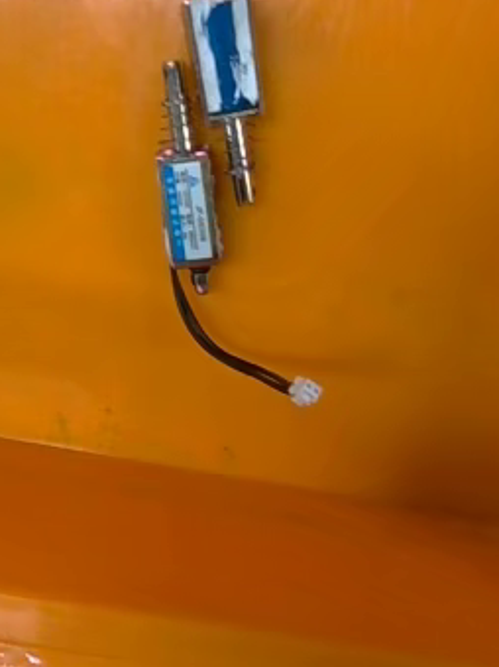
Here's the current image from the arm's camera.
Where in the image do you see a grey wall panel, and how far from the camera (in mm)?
I don't see any grey wall panel in this image.
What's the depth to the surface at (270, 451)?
Roughly 243 mm.
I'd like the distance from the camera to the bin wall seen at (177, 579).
About 198 mm from the camera.
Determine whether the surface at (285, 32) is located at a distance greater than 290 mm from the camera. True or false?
False
